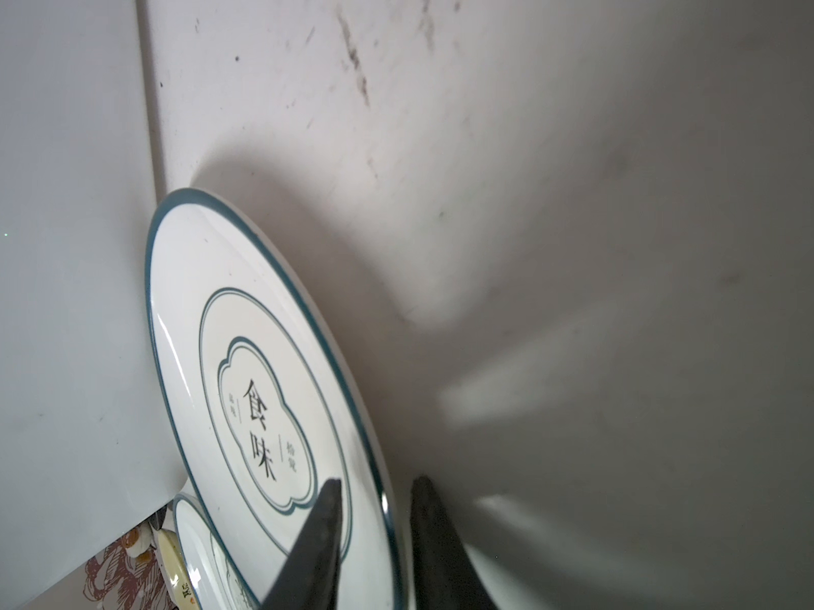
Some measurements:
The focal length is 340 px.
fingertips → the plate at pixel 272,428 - 58 mm.
